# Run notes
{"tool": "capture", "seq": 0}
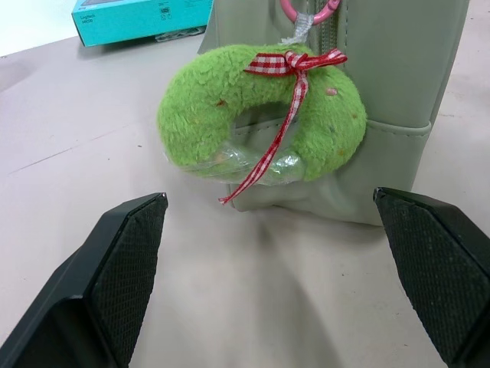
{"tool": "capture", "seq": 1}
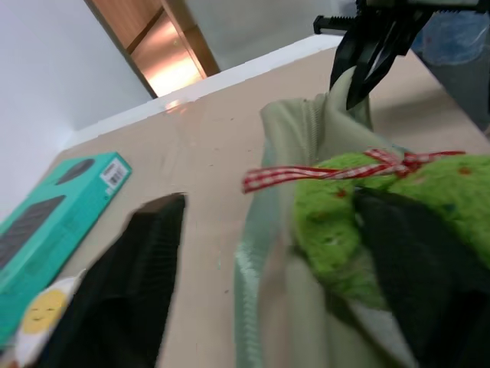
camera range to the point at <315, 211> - 10.4 cm.
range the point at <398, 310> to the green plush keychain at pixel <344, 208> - 3.6 cm.
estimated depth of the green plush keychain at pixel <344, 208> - 10.1 cm.
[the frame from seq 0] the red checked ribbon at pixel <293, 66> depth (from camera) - 10.6 cm.
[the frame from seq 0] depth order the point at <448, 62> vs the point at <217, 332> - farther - The point at <217, 332>.
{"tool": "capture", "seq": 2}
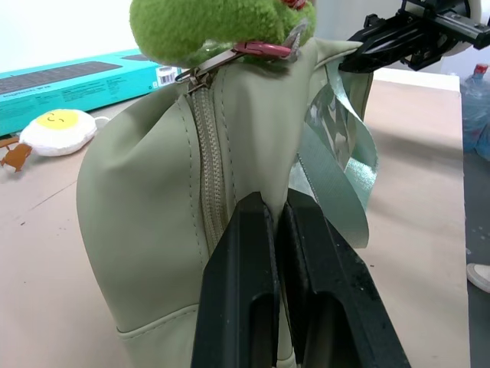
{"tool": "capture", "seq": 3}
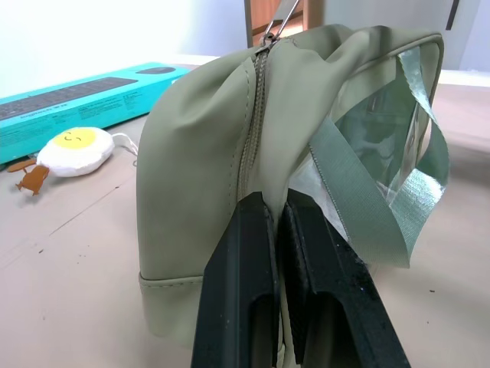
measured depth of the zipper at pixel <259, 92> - 10.0 cm.
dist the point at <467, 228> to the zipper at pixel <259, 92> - 24.1 cm.
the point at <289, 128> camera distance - 9.0 cm.
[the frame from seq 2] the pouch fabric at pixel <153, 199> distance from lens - 10.4 cm.
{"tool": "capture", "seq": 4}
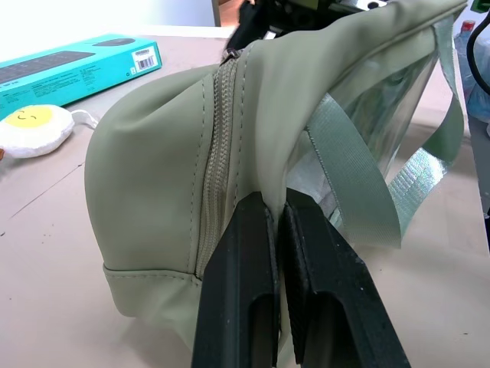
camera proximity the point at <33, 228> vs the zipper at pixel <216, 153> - The zipper at pixel <216, 153>.
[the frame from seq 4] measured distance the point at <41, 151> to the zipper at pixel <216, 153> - 32.8 cm.
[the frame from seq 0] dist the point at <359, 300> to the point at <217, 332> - 6.6 cm.
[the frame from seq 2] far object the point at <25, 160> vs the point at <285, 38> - The point at <25, 160>.
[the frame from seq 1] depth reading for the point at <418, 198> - 8.9 cm.
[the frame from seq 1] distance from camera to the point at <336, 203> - 10.2 cm.
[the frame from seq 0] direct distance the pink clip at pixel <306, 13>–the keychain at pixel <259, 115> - 4.4 cm.
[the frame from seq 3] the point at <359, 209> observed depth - 11.6 cm.
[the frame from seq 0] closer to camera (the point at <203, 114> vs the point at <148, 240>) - The point at <148, 240>.
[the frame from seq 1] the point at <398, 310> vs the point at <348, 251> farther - The point at <348, 251>.
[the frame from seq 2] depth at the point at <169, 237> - 10.7 cm.
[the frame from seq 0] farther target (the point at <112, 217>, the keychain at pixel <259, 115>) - The keychain at pixel <259, 115>.
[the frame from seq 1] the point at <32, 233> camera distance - 41.8 cm.
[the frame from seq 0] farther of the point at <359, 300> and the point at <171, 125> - The point at <359, 300>.
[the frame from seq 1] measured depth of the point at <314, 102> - 20.0 cm.
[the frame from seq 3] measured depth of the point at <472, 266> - 21.5 cm.
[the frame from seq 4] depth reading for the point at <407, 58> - 11.3 cm.
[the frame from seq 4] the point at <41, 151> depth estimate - 33.8 cm.
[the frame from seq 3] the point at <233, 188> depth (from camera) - 11.0 cm.
